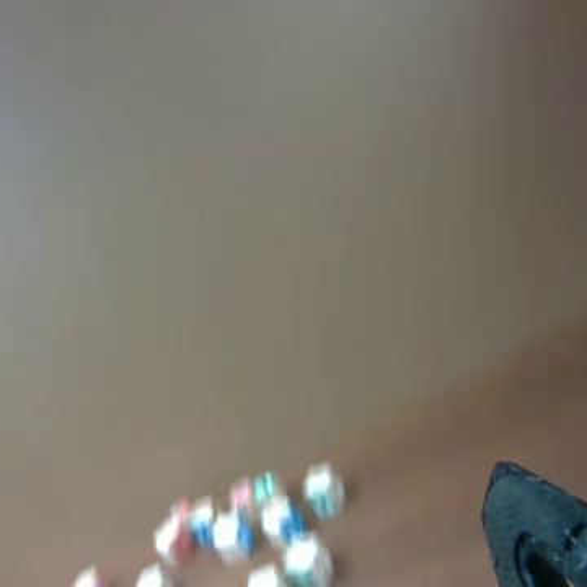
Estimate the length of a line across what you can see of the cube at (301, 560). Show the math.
True size ~ 4.1 cm
Endpoints: (284, 560), (330, 560)
Apparent size = 330 - 284 = 46 px
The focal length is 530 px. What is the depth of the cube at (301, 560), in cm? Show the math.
Distance from the camera = focal length * true size / apparent size = 530 * 4.1 / 46 = 47.2 cm
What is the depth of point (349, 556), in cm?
48.6
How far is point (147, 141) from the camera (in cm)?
61.5
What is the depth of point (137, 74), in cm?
59.7
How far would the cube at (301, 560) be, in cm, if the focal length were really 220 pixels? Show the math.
Distance from the camera = focal length * true size / apparent size = 220 * 4.1 / 46 = 19.6 cm
